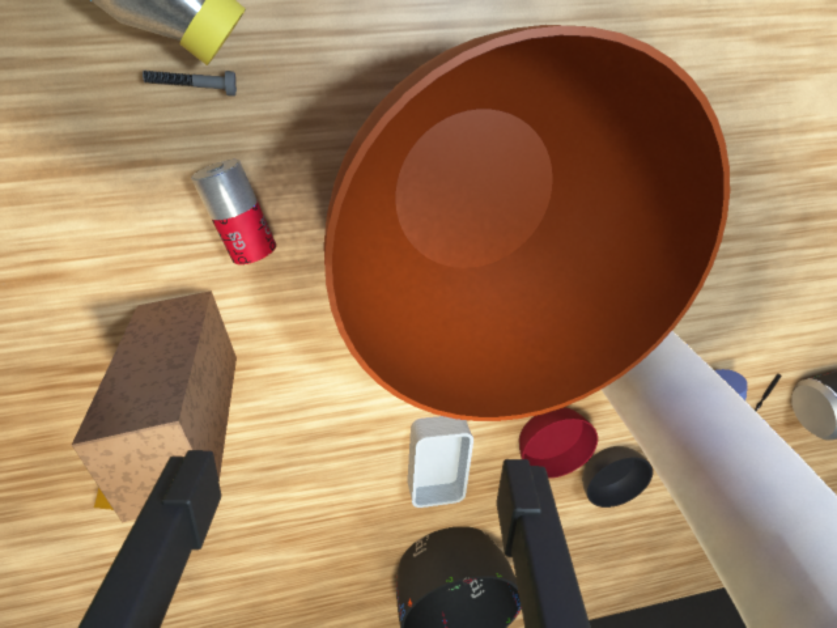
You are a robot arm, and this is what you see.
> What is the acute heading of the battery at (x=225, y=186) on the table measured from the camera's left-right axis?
76°.
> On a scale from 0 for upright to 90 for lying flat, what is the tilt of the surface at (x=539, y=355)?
15°.
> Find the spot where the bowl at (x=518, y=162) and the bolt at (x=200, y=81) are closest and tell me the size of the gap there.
6.8 centimetres.
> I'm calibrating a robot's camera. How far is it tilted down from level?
57°.
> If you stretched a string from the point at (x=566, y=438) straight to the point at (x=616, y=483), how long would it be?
8.9 centimetres.
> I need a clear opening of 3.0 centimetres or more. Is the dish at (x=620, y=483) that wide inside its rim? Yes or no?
Yes.
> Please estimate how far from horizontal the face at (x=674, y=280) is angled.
85°.
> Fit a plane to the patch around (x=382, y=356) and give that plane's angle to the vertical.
7°.
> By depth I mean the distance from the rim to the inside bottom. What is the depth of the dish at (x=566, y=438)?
1.7 centimetres.
